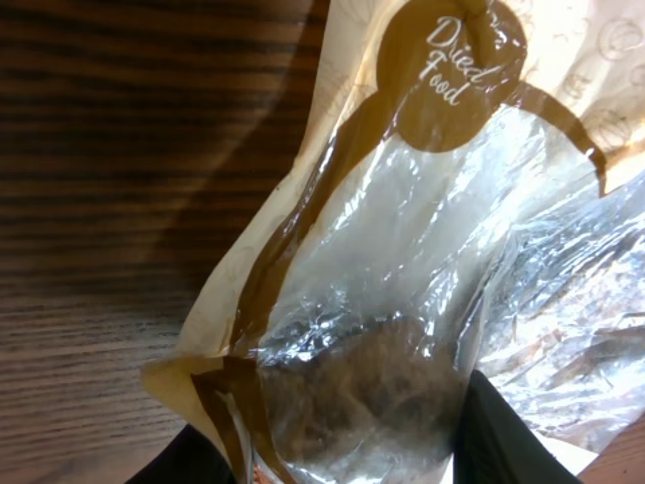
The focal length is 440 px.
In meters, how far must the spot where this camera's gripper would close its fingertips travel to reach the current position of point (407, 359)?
0.02

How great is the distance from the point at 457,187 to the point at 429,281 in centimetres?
1.9

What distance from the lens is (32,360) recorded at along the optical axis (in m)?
0.09

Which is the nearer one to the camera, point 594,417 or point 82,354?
point 82,354

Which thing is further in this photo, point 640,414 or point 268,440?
point 640,414

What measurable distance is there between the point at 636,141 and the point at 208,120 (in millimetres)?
82

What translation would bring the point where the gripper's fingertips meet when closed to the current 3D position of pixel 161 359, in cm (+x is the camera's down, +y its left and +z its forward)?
(-0.8, 3.8, 0.0)

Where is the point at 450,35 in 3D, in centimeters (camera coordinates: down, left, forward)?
(-3.1, -1.9, 6.4)

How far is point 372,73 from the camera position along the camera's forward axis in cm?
6.6

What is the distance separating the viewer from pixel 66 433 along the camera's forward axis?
0.340 ft

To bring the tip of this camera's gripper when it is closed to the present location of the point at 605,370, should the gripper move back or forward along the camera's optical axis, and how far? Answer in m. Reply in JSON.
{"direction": "forward", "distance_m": 0.036}

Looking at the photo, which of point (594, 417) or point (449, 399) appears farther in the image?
point (594, 417)

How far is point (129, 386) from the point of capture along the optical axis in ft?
0.32

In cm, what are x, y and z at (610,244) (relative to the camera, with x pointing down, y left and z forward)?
(0.0, -6.9, 10.1)

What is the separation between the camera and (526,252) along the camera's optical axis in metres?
0.10

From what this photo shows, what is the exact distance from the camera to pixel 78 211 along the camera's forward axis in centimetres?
7.2

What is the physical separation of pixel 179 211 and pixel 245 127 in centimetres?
1.9

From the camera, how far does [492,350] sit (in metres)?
0.11

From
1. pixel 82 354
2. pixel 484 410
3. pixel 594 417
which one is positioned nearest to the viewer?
pixel 484 410

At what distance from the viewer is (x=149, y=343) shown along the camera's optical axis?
0.303 feet

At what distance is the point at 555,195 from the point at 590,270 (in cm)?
3.1

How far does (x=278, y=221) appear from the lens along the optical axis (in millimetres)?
77

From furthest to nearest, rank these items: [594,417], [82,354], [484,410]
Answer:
[594,417] > [82,354] > [484,410]

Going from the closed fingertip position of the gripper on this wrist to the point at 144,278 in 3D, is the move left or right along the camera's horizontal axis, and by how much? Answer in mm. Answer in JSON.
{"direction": "left", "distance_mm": 36}

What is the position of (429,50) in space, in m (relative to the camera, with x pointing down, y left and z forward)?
(-0.029, -0.016, 0.065)

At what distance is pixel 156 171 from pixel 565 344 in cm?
11.3
